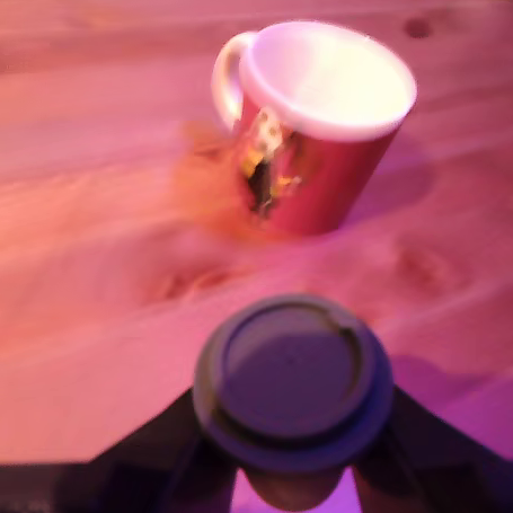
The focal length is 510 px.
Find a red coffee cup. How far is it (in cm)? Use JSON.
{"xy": [317, 123], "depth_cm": 21.4}
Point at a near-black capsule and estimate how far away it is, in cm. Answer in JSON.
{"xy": [292, 380], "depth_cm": 8.5}
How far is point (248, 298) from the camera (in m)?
0.25
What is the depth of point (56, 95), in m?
0.31
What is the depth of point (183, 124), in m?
0.32
